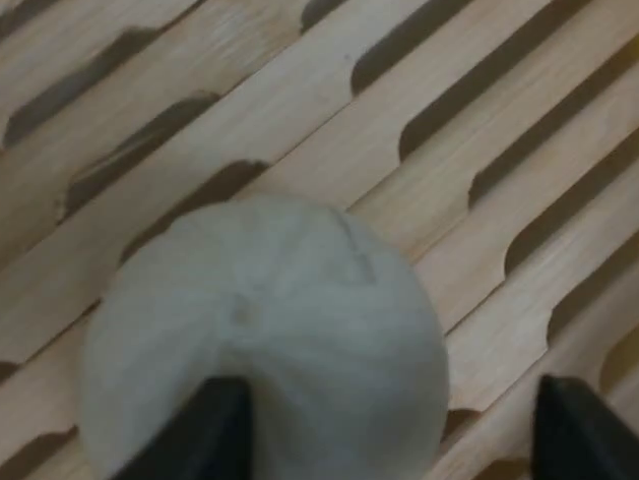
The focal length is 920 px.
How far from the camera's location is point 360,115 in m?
0.147

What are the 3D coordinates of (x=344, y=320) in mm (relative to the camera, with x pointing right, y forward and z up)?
(3, 117, -10)

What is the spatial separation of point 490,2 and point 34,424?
0.099 m

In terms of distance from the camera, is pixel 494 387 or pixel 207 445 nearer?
pixel 207 445

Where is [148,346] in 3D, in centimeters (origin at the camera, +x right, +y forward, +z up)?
(-2.1, 11.7, -1.3)

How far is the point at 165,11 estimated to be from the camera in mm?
141

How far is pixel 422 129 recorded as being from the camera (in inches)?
6.02

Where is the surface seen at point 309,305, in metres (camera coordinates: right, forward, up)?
(-0.001, 0.117, -0.008)

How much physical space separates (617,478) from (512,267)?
70mm

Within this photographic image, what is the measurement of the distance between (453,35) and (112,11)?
0.056 metres

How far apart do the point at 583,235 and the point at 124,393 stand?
3.27 inches

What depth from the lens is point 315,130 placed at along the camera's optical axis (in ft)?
0.476

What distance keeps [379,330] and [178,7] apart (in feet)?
0.197

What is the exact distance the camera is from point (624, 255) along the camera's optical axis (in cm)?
16.0

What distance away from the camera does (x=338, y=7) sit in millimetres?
148

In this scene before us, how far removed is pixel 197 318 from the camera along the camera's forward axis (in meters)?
0.116

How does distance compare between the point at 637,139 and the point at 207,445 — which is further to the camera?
the point at 637,139

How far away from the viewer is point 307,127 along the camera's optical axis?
145mm

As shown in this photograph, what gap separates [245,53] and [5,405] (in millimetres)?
63

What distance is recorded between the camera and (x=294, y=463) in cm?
11.3

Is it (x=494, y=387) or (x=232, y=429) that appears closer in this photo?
(x=232, y=429)
